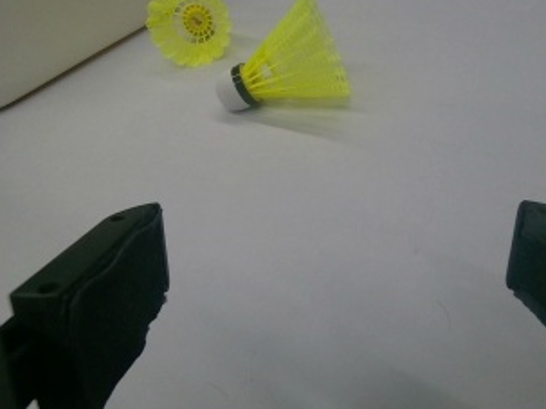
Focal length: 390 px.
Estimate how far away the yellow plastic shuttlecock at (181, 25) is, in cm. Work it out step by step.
Physical span ≈ 6.3 cm
Opposite edges: (154, 42), (222, 1)
Apparent span = √((222 − 154)² + (42 − 1)²) = 79 px
Distance = focal length × physical span ÷ apparent span = 390 × 6.3 ÷ 79 = 31.1 cm
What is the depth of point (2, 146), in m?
0.281
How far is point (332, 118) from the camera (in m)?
0.236
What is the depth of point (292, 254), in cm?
16.9
